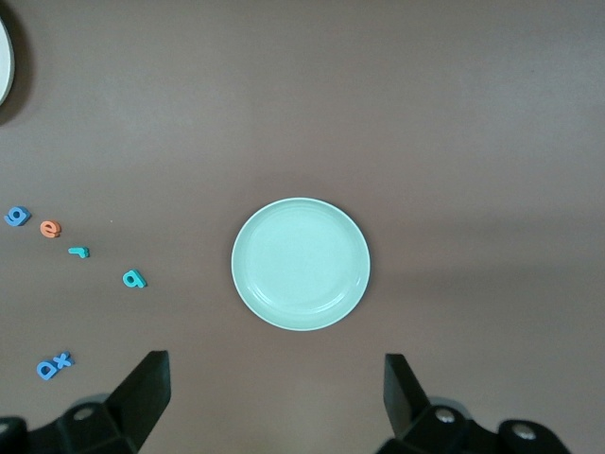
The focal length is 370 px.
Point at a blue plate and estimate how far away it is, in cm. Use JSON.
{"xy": [301, 254], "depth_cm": 53.9}
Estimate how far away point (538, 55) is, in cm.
47.0
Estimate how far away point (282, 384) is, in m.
0.590
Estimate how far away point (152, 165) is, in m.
0.530
